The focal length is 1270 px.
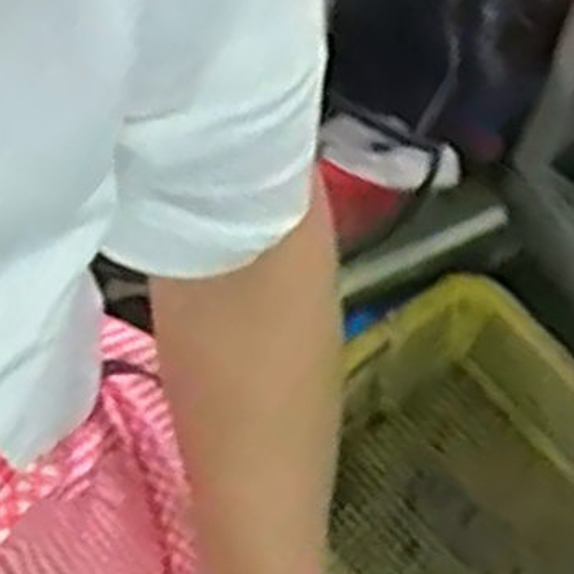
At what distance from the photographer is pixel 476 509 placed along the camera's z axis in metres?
1.40

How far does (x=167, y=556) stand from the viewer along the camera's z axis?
0.58 metres

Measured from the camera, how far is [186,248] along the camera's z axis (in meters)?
0.29

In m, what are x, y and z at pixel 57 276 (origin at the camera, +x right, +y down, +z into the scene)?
(-0.047, -0.002, 0.259)

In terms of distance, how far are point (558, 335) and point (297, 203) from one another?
3.780ft

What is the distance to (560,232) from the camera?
1409 millimetres

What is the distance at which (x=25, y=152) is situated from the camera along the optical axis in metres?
0.21

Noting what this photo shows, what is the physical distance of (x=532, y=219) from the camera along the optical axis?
142.8 centimetres

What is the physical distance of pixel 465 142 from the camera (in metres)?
1.21

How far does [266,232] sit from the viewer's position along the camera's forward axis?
0.29 metres

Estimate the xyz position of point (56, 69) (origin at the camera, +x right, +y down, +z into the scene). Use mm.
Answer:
(-37, -34, 204)

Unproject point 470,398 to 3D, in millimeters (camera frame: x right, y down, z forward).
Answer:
(211, 129, 1454)

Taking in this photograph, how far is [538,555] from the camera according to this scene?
137.2 centimetres
